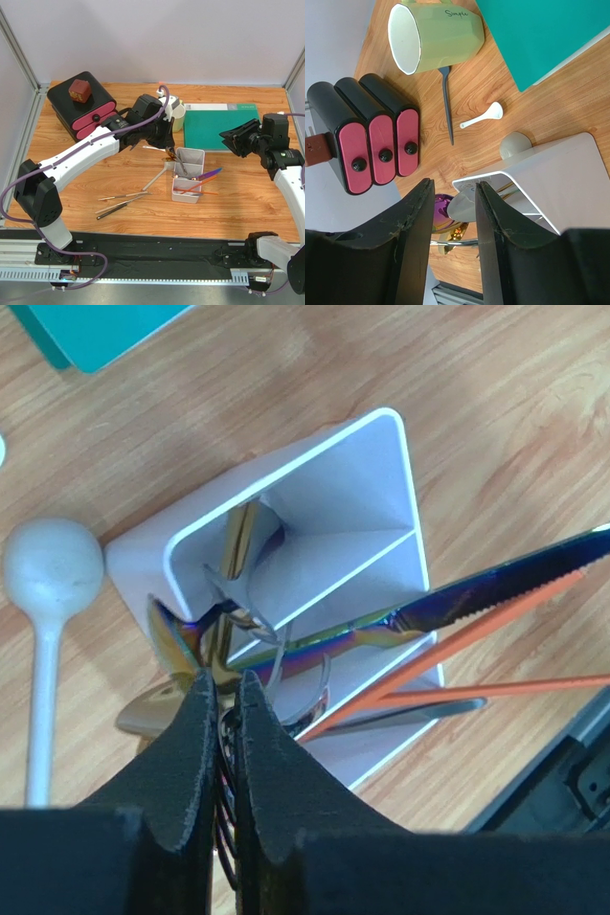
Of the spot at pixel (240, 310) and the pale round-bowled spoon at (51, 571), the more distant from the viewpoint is the spot at pixel (240, 310).
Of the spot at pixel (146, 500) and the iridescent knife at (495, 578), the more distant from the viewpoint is the spot at pixel (146, 500).
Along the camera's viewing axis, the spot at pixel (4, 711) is 30.6cm out.
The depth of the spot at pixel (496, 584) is 27.0cm.
